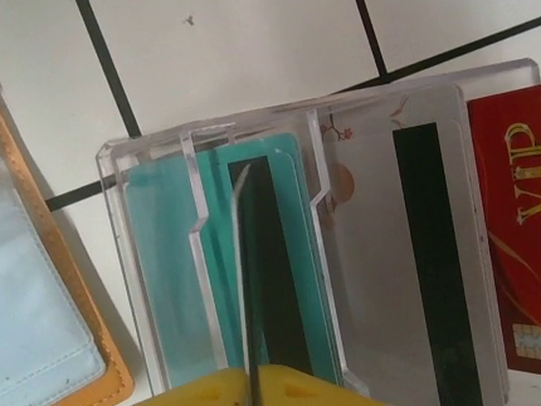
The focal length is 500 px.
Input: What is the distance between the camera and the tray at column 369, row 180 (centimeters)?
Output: Around 15cm.
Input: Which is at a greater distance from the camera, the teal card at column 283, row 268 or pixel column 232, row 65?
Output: Pixel column 232, row 65.
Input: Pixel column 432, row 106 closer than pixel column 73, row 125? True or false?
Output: True.
